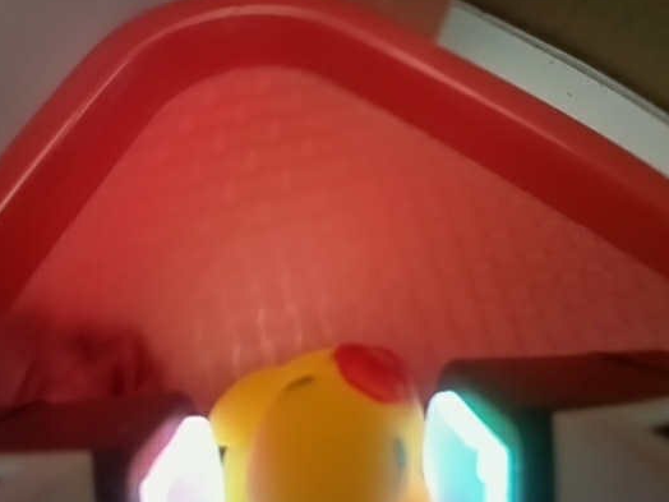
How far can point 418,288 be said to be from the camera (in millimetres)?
114

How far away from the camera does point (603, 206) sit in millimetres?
115

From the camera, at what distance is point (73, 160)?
10.7 cm

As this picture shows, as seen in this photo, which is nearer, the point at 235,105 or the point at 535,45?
the point at 235,105

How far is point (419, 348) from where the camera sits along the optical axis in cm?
11.0

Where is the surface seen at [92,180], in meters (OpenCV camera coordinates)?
(-0.067, -0.020, 0.113)

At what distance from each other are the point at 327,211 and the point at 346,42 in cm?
4.6

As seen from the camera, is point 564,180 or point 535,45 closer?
point 564,180

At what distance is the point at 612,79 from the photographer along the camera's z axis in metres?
0.144

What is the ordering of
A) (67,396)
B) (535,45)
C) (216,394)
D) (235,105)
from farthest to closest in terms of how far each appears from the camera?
(535,45), (235,105), (216,394), (67,396)

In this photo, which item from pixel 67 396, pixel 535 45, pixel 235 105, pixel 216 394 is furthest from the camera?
pixel 535 45

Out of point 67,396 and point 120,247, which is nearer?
point 67,396

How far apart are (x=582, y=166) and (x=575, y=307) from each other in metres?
0.038

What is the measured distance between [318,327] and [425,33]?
0.083 m

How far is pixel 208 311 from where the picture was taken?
10.9 cm

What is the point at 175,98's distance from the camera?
0.404 feet

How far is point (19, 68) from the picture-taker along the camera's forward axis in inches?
3.76

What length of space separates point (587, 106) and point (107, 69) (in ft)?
0.489

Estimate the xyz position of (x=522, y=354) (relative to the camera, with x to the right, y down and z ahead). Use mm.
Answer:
(51, 28, 112)

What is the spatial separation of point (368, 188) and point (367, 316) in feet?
0.118

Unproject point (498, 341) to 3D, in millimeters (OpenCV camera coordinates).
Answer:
(44, 24, 112)

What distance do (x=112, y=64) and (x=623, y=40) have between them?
0.505 feet

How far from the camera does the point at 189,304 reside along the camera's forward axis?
10.9cm
